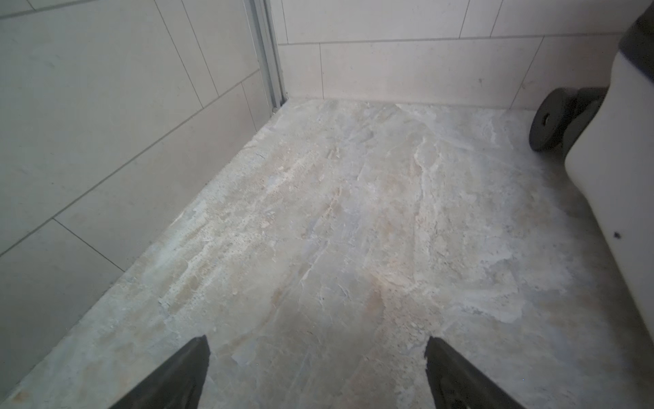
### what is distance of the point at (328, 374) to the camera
14.6 centimeters

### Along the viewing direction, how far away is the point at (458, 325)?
15.5 centimeters

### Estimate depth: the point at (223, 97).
34.9 centimeters

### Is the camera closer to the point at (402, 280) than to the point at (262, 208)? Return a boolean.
True

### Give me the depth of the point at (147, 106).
25.6 centimeters

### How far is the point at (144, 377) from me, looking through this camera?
15.7 centimeters

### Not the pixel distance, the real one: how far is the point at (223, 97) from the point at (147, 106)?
11.8 centimeters

